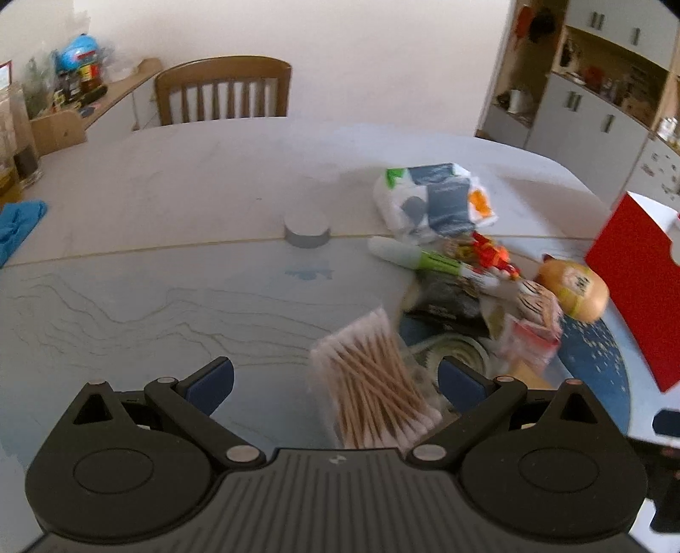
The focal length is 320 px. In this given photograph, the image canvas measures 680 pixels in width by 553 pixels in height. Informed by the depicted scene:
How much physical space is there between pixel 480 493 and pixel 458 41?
4.590 feet

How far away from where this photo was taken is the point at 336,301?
0.778ft

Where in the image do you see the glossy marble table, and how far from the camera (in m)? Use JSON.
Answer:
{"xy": [171, 297], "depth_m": 0.229}

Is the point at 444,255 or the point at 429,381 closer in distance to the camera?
the point at 429,381

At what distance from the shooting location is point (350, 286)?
0.816 feet

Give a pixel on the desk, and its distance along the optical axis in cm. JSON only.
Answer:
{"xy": [177, 170], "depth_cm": 35.3}

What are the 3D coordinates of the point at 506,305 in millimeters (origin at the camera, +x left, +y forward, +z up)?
(-143, 246, -16)

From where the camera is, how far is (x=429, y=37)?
2.985ft

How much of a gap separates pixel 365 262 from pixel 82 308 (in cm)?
25.9

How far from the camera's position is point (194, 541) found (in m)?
0.034

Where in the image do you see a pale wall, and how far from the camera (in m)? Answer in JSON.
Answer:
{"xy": [341, 50], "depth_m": 0.964}

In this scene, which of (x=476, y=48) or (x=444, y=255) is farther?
(x=476, y=48)

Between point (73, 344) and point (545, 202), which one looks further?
point (545, 202)

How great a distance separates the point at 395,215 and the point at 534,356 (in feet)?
0.586

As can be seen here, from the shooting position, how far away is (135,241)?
0.268 metres

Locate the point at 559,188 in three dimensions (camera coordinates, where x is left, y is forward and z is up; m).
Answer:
(-0.428, 0.488, 0.191)

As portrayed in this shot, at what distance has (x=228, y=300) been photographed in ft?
0.759

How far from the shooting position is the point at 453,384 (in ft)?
0.389

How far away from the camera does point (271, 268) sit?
0.831 ft

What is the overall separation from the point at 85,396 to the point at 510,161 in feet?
2.158
